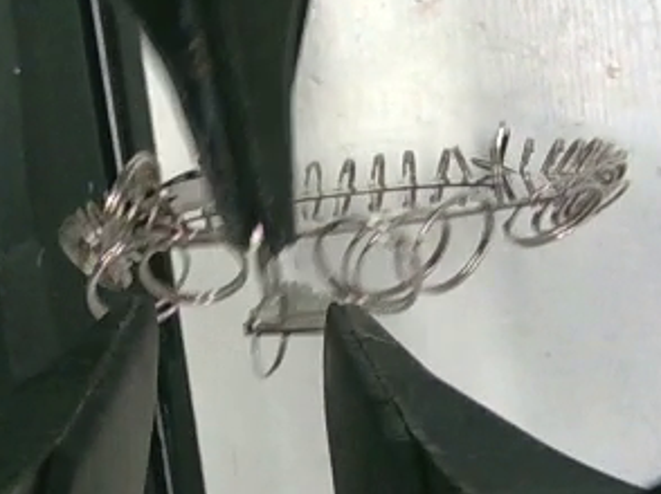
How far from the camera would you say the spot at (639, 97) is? The camera is 35.6 cm from the spot at (639, 97).
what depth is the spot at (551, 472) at Maybe 8.0 cm.
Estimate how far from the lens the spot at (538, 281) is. It's roughly 37.1 cm from the lens.
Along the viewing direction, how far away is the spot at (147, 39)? It's 12.6 cm away.
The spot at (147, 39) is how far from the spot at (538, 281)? Looks like 27.3 cm.
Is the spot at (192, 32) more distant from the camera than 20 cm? no
